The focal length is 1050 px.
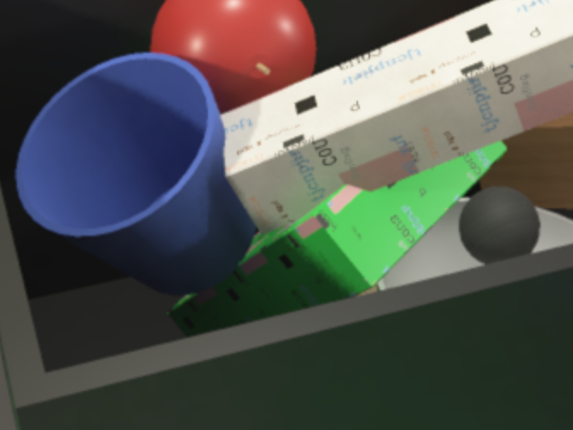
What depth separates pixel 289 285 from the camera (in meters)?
0.460

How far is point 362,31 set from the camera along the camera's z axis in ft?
1.864

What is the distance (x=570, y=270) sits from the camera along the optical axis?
33.8 centimetres

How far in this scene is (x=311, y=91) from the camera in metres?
0.436

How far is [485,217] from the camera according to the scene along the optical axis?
543 mm

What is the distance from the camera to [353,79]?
43.0 cm
